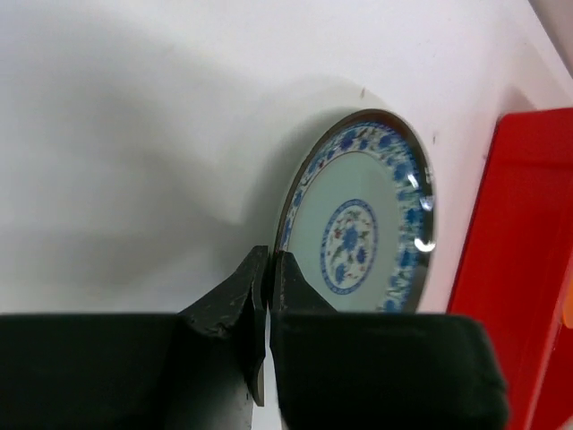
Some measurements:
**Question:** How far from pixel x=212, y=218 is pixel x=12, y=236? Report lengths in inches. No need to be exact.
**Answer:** 3

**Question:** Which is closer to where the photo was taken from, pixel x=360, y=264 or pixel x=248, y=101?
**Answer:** pixel x=248, y=101

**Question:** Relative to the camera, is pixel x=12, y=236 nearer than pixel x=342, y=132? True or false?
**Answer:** true

